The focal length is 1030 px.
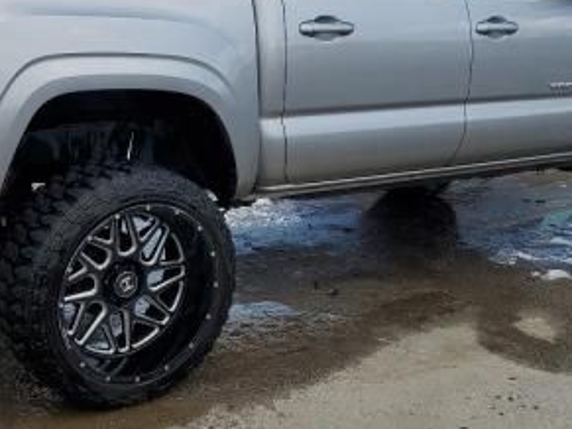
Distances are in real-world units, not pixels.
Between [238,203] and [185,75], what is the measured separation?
71 centimetres

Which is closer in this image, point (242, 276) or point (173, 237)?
point (173, 237)

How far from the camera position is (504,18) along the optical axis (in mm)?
4545

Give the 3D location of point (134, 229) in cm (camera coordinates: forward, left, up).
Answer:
(352, 52, -5)

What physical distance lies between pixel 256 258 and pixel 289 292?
563 mm

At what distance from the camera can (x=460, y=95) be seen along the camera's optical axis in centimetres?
446

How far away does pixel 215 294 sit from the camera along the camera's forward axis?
3.70 meters

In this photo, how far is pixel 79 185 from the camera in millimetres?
3410

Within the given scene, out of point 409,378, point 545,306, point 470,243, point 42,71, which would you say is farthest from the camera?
point 470,243

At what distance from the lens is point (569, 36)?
483cm

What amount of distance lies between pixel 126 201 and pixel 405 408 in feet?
4.11

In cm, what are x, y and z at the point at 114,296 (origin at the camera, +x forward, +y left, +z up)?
(354, 59, -28)

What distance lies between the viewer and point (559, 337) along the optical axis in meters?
4.55

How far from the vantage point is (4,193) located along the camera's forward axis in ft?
11.7

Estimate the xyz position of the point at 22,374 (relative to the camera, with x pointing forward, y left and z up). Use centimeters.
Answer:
(388, 100, -61)

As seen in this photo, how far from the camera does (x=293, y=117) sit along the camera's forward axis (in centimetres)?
392

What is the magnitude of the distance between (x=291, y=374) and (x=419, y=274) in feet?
5.03

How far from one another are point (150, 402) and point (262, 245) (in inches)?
85.5

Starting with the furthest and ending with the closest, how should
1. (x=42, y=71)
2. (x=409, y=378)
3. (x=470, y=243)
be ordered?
(x=470, y=243) > (x=409, y=378) > (x=42, y=71)

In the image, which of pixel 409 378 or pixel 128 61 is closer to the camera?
pixel 128 61

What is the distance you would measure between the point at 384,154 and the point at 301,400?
1.09 meters

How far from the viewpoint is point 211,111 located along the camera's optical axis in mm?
3658

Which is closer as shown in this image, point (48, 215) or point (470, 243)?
point (48, 215)
